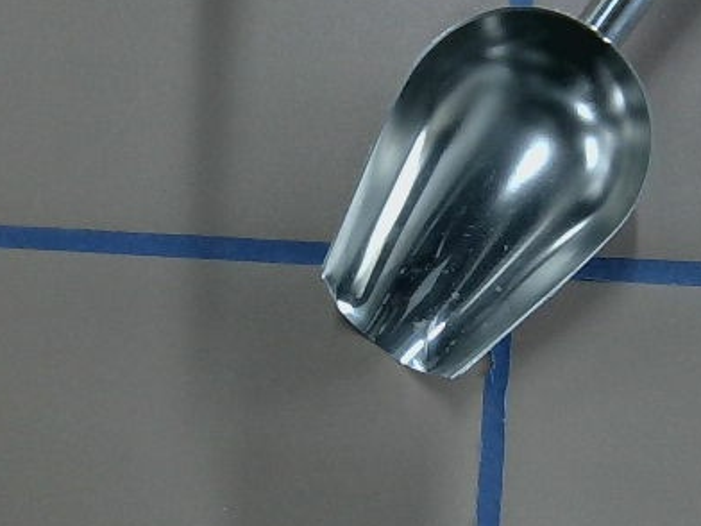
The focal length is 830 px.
Q: Tell me the distance from the camera to the metal scoop at pixel column 494, row 220. If it isn't there, say 'n/a'.
A: It's 0.317 m away.
Q: quick q: the point at column 344, row 92 under 0.2 m from the cam?
A: No
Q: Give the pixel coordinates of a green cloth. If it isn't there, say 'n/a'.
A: n/a
Q: Does the camera see the point at column 22, row 99 from a shorter distance than the point at column 489, row 70?
A: No
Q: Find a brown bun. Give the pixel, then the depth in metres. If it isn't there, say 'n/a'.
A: n/a
